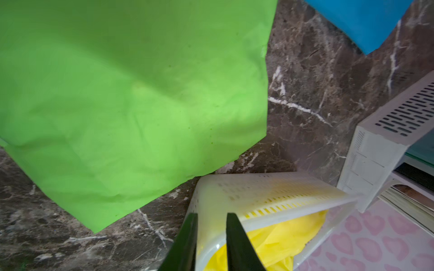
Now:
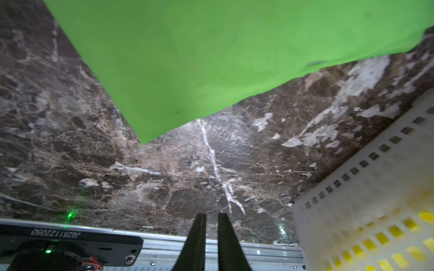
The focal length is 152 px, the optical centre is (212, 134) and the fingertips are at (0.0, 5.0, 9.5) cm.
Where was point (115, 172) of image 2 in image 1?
[68, 244]
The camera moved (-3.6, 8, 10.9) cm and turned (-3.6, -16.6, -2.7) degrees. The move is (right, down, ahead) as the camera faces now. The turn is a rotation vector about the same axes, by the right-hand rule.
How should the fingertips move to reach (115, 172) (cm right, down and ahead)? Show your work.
Same point in image 1: (68, 244)
Lens distortion: small, but non-square pixels can throw off triangulation
Estimated depth: about 14.8 cm
Right of the camera: about -9.5 cm
Down from the camera: about 3.5 cm
From the fingertips = (right, down, depth) - fingertips = (-9.5, 3.5, 14.8) - (0.0, 5.0, 9.5) = (-9.5, -1.5, 5.3) cm
Between the fingers? no
